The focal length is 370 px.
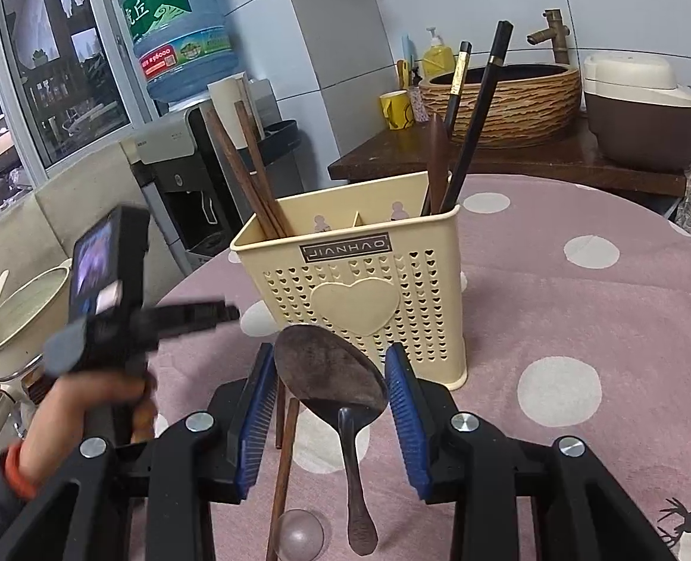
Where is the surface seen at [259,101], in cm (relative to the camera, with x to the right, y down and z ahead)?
(-22.1, -46.4, 85.3)

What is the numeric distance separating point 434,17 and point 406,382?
1.132 m

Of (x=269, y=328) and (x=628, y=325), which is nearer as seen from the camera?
(x=628, y=325)

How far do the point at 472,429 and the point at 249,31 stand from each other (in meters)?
1.021

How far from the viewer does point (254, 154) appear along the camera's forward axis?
0.849ft

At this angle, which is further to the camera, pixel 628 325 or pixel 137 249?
pixel 628 325

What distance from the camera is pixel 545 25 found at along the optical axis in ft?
2.300

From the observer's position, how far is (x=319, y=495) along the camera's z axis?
0.743ft

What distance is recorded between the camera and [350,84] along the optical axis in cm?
88.5

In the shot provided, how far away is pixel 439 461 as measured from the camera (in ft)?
0.252

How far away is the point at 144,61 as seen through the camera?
694 mm

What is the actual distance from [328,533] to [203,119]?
2.667ft

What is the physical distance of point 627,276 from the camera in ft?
0.980

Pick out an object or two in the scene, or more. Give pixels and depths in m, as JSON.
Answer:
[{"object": "dark spoon", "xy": [328, 373], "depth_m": 0.120}]

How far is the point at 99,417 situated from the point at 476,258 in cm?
39.3

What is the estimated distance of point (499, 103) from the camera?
0.574 metres

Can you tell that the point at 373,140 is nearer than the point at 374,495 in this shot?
No

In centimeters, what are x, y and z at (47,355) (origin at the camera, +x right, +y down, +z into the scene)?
(-20.5, 5.6, 18.8)
